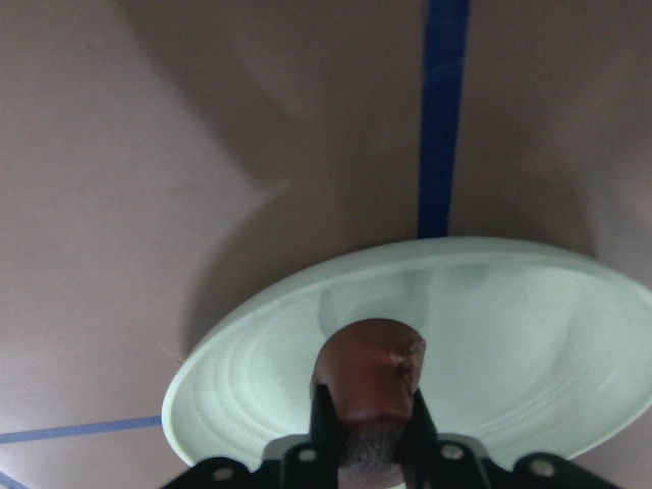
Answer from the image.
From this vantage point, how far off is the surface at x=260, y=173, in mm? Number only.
142

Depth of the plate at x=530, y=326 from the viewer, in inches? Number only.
7.8

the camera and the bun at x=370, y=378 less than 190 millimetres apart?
yes

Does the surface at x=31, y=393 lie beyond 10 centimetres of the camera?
yes

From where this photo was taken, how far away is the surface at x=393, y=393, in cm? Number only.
14.7

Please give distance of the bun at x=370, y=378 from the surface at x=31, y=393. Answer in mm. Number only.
180

